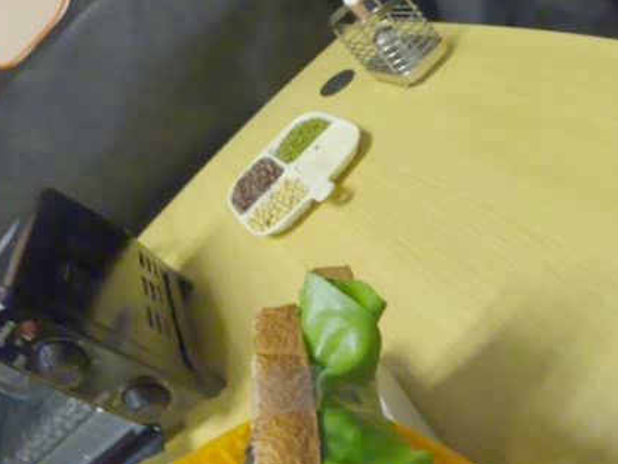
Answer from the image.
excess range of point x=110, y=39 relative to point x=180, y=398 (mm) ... 278
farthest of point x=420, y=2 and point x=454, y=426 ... point x=420, y=2
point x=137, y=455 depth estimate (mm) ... 345
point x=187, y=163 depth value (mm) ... 751
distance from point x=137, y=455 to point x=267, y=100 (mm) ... 611
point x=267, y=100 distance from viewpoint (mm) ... 748
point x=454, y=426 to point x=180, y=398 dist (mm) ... 202
